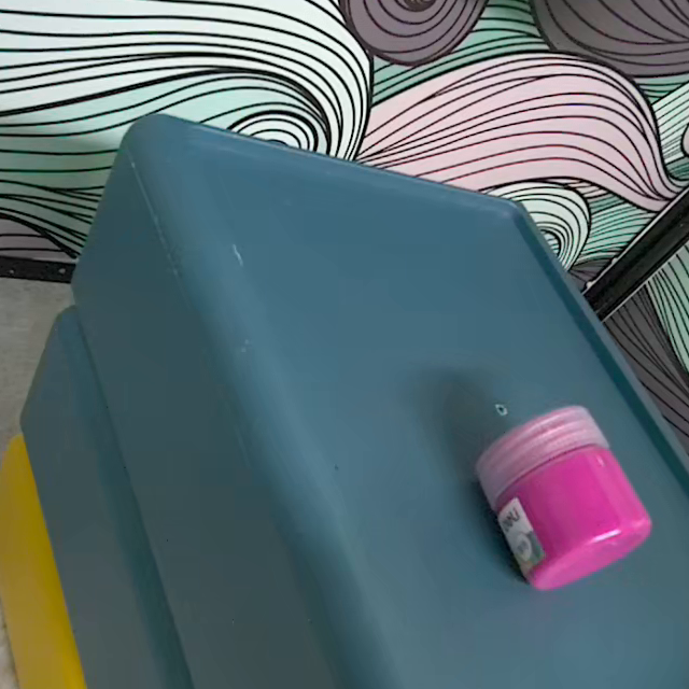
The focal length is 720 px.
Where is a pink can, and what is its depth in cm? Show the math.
Pixel: (556, 486)
Edges: (501, 528), (619, 465)
Apparent size = √((619 − 501)² + (528 − 465)²) = 134 px
Physical size ≈ 3.5 cm
Distance from the camera = focal length × physical size ÷ apparent size = 720 × 3.5 ÷ 134 = 18.8 cm
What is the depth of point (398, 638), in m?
0.163
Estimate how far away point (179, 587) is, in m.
0.210
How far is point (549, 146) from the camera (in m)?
0.633
